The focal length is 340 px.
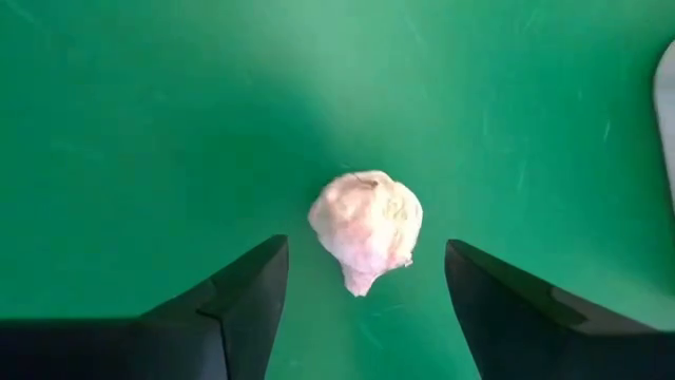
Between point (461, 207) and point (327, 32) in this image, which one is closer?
point (327, 32)

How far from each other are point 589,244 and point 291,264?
0.160m

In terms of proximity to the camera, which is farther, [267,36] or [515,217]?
[515,217]

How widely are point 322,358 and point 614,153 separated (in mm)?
184

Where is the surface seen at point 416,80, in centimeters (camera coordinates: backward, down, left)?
(-15.2, -4.9, -3.5)

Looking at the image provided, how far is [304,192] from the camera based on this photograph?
156 mm

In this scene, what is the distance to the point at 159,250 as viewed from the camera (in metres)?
0.152

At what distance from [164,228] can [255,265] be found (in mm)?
90

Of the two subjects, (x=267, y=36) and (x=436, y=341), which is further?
(x=436, y=341)

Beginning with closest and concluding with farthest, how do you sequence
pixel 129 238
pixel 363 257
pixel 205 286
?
pixel 205 286 → pixel 363 257 → pixel 129 238

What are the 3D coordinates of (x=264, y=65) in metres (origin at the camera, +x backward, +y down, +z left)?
(-0.141, -0.052, 0.030)

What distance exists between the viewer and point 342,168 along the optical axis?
6.13 inches

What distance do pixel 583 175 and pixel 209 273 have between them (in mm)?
192

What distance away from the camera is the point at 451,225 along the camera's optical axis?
17.0cm

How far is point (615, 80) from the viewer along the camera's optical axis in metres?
0.165

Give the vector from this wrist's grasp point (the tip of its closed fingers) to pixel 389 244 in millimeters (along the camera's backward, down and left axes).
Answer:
(-14, 0, -8)

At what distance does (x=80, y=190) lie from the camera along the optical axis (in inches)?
5.59

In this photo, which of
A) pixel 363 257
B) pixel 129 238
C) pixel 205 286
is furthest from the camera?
pixel 129 238

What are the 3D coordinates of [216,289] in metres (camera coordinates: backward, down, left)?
(-0.069, 0.020, 0.024)

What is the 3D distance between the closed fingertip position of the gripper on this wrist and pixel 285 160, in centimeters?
6.3

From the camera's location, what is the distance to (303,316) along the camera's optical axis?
17.0 cm

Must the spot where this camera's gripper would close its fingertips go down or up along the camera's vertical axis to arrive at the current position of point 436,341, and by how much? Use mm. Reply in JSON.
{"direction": "down", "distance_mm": 62}

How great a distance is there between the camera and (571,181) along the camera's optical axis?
0.174 meters

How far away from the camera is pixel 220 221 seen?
0.153 m

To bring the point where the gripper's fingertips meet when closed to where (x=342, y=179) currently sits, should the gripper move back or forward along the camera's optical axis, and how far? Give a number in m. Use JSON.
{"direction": "forward", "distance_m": 0.026}

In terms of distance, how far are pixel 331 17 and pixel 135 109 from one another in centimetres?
8.8

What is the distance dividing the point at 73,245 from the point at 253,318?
0.399ft
